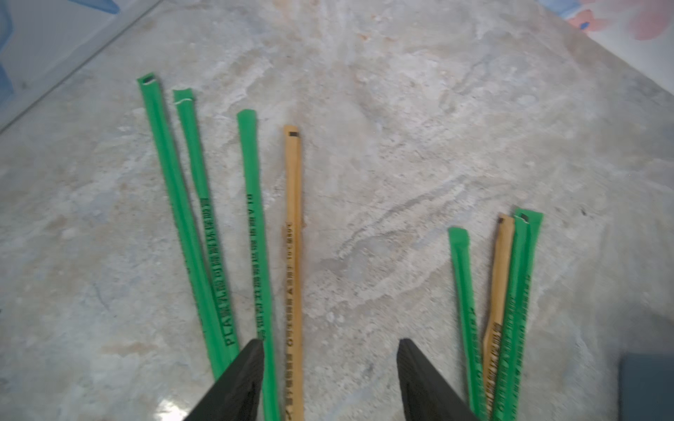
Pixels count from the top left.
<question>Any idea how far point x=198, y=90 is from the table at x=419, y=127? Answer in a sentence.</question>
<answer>The vector from point x=198, y=90 to the table at x=419, y=127 has a length of 18.4 cm.</answer>
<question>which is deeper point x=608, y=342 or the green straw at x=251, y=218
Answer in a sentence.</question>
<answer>Given point x=608, y=342 and the green straw at x=251, y=218, the farther one from the lens is point x=608, y=342.</answer>
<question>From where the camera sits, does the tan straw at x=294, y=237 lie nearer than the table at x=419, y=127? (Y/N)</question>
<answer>Y.</answer>
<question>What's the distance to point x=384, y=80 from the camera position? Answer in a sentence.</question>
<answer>Along the camera's viewing axis, point x=384, y=80 is 21.5 cm out.</answer>
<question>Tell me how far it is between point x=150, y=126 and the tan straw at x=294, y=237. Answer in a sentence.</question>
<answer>The direct distance between point x=150, y=126 and the tan straw at x=294, y=237 works out to 12.7 cm.</answer>
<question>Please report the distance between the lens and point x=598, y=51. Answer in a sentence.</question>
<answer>The distance from the camera to point x=598, y=51 is 28.2 cm.</answer>
